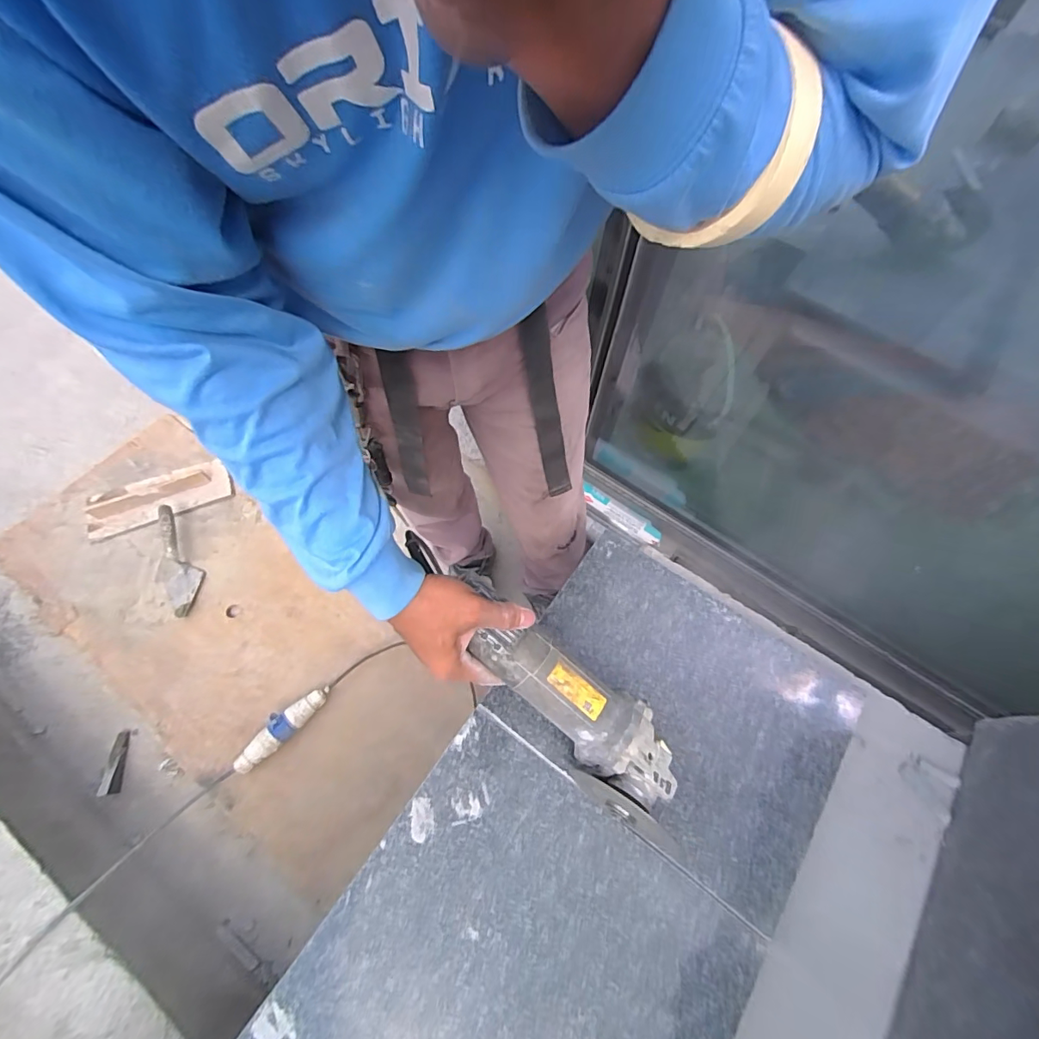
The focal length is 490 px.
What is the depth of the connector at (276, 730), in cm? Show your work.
Endpoints: (233, 772), (327, 685)
Physical span ~ 26.5 cm
Span in the image = sqrt((327 - 233)**2 + (772 - 685)**2) = 128 px
Depth = focal length * physical span / span in the image = 490 * 26.5 / 128 = 101.4 cm
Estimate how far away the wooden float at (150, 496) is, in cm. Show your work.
Endpoints: (86, 524), (229, 474)
Physical span ~ 37.9 cm
Span in the image = sqrt((229 - 86)**2 + (524 - 474)**2) = 151 px
Depth = focal length * physical span / span in the image = 490 * 37.9 / 151 = 123.0 cm
